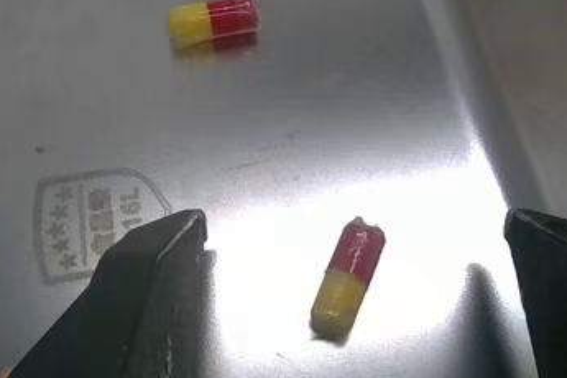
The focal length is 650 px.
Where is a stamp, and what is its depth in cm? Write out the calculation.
Position in the image: (82, 209)
Edges: (35, 233), (169, 211)
Size in the image = sqrt((169 - 35)**2 + (233 - 211)**2) = 136 px
Actual size ~ 2.4 cm
Distance from the camera = focal length * actual size / size in the image = 650 * 2.4 / 136 = 11.5 cm
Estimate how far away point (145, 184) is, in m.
0.120
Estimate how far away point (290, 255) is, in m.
0.115
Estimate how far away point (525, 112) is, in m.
0.123
